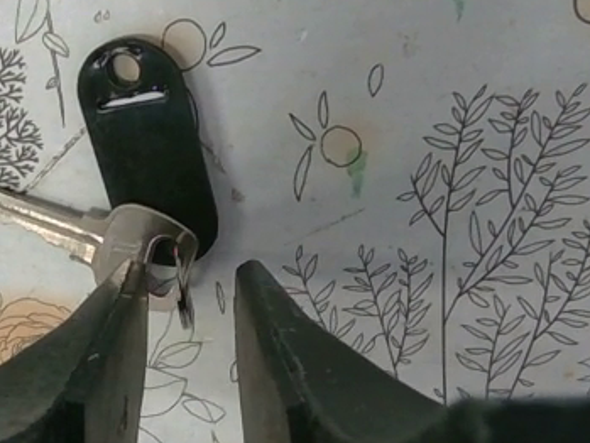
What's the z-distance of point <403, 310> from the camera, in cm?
Around 16.2 cm.
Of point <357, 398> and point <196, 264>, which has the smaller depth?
Point <357, 398>, I think.
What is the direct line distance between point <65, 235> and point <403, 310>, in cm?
Approximately 7.4 cm.
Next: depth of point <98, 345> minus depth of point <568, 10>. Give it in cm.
Depth difference is -4.2 cm.
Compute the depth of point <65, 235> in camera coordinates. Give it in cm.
It's roughly 15.4 cm from the lens.
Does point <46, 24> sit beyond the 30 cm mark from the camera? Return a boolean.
false
